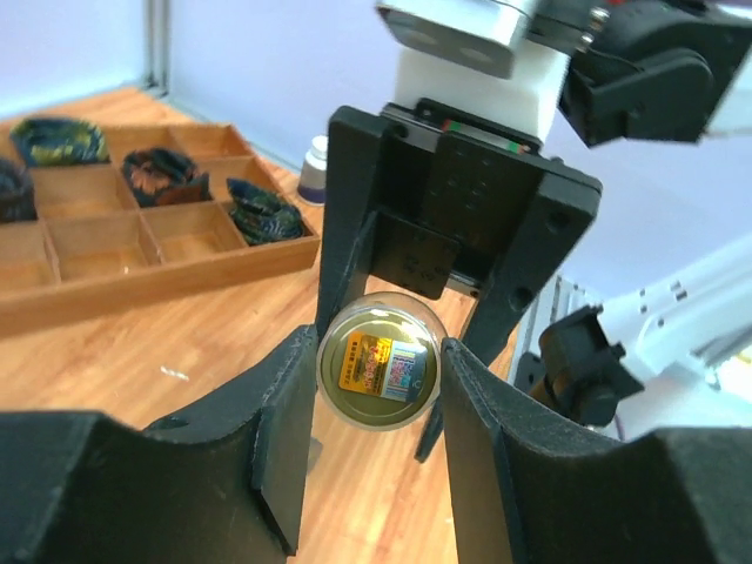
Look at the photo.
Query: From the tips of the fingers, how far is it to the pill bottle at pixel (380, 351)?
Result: About 0.4 centimeters.
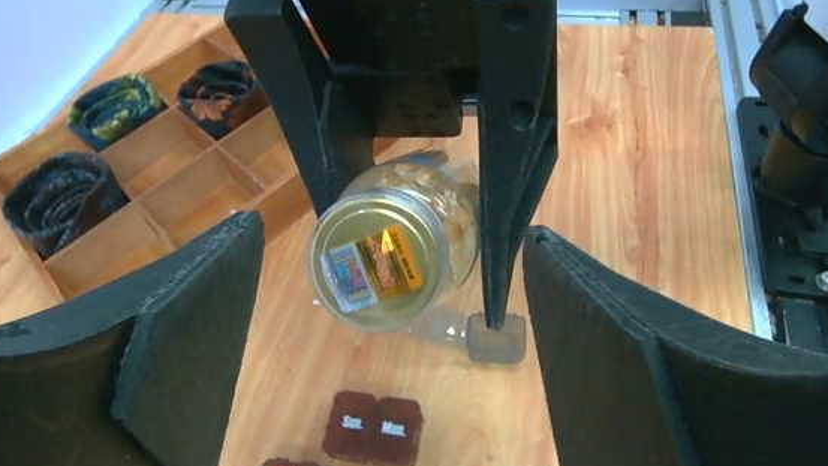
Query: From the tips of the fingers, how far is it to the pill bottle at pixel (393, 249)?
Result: About 1.2 centimeters.
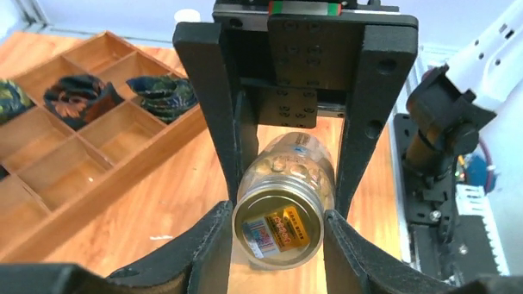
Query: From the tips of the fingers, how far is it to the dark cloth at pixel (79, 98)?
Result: About 43.6 centimeters.
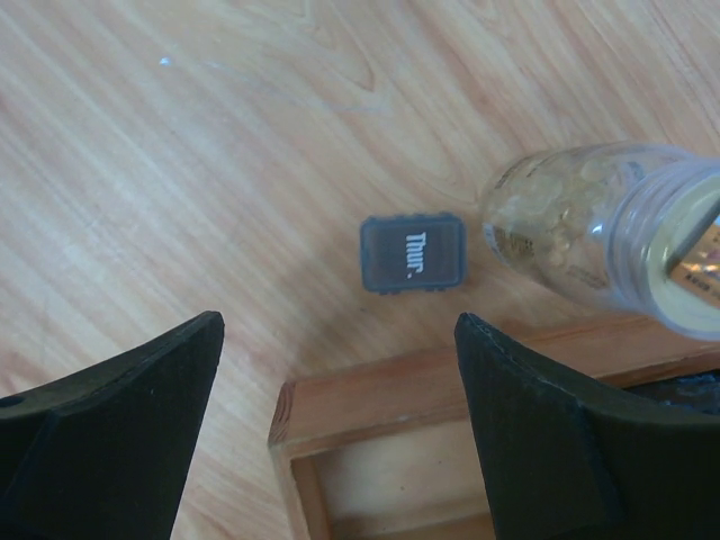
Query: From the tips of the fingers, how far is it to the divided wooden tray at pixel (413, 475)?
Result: About 10.3 centimeters.
